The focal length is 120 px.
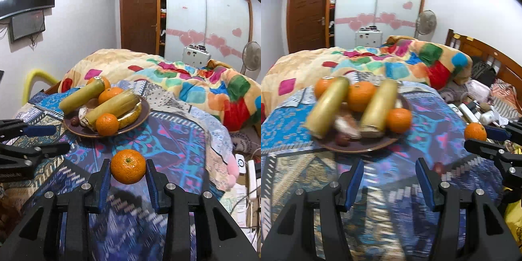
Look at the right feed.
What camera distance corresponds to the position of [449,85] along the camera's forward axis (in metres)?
0.620

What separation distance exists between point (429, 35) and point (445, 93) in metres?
1.530

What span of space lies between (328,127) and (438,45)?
709 millimetres

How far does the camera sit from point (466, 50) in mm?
1003

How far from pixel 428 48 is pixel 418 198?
736 mm

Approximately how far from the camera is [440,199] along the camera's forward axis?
0.217 feet

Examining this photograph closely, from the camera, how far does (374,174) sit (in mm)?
157

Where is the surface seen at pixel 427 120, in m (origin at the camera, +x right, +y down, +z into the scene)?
(0.073, -0.021, 0.243)

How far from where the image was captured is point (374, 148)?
15.7 cm

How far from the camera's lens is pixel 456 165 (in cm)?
17.6

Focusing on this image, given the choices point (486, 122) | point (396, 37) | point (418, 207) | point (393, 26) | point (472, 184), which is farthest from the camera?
point (393, 26)

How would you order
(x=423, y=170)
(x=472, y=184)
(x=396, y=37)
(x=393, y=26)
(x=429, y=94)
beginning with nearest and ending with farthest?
(x=423, y=170) < (x=472, y=184) < (x=429, y=94) < (x=396, y=37) < (x=393, y=26)

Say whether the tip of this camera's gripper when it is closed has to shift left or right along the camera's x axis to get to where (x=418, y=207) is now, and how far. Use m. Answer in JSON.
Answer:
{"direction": "right", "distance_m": 0.036}

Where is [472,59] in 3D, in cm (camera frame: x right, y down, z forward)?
(82.2, -70.2, 88.5)

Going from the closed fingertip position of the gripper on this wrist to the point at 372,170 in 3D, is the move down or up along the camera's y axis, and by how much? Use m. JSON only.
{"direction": "down", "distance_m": 0.020}

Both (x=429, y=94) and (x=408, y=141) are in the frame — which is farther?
(x=429, y=94)

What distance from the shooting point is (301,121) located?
0.669 ft

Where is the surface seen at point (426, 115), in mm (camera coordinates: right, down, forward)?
(74, -33, 254)

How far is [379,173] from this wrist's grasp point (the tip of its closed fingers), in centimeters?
3.9

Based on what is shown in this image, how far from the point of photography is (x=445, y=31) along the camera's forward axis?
1157 mm

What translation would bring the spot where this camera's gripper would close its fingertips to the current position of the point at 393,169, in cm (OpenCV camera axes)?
(0.4, 2.0, 3.3)

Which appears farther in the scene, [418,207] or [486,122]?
[486,122]

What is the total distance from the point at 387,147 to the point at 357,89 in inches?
4.33

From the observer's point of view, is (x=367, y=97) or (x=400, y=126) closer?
(x=400, y=126)

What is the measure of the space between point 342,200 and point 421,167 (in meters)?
0.068

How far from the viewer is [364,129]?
162 millimetres

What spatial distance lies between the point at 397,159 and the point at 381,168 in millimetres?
28
